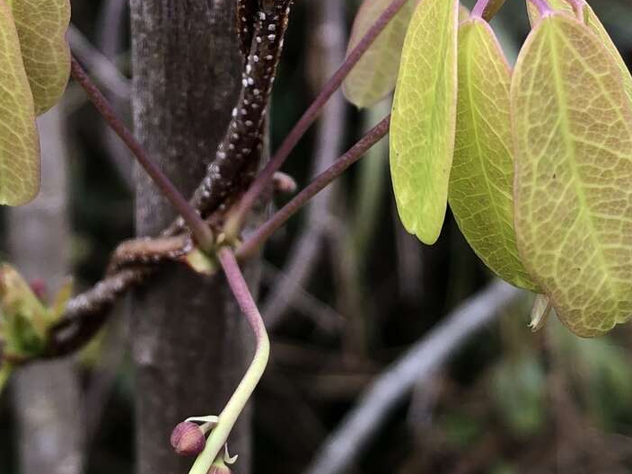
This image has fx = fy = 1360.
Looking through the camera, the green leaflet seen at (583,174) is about 14 cm away.
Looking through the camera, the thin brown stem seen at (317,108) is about 16 cm away.
